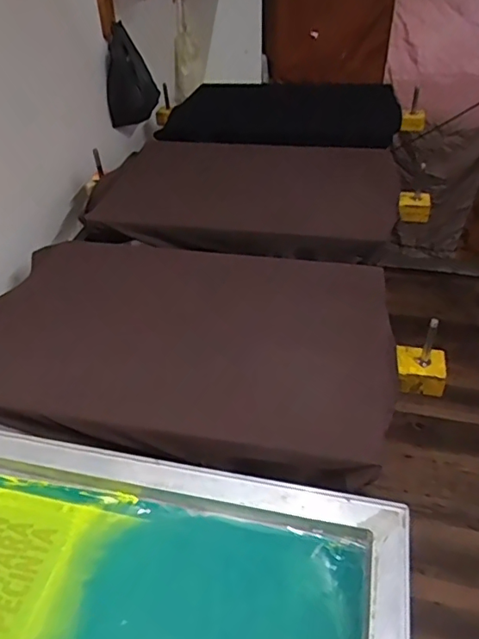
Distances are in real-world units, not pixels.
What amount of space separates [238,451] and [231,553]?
137 millimetres

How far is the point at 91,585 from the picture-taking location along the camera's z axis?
0.527 meters

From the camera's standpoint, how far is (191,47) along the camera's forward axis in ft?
5.879

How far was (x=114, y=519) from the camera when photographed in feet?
1.896

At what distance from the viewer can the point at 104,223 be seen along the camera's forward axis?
1.082 meters

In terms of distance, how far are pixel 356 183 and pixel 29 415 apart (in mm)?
931

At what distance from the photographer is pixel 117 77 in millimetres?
1381

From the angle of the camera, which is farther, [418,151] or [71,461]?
[418,151]

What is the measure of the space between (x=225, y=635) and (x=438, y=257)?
1.922 meters

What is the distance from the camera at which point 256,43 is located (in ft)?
5.972

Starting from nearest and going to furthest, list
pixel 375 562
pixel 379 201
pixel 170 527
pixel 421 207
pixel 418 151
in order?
1. pixel 375 562
2. pixel 170 527
3. pixel 421 207
4. pixel 379 201
5. pixel 418 151

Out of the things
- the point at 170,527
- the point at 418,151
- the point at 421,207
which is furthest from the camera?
the point at 418,151

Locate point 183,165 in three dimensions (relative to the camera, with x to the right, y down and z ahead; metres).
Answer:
(-0.159, -0.434, 1.476)

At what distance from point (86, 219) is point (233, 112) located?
66.2 centimetres

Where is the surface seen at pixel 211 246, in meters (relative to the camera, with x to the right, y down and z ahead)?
(-0.056, -0.147, 1.055)

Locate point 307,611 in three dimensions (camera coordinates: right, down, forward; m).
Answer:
(0.066, 0.279, 0.508)

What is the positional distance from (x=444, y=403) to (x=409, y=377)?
113.1 cm

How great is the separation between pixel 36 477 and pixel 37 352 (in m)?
0.205

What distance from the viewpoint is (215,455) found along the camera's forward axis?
2.199 ft

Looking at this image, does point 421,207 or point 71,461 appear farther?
point 421,207

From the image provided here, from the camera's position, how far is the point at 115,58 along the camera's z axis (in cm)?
136.2

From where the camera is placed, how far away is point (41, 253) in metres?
1.018

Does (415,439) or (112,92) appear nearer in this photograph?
(112,92)
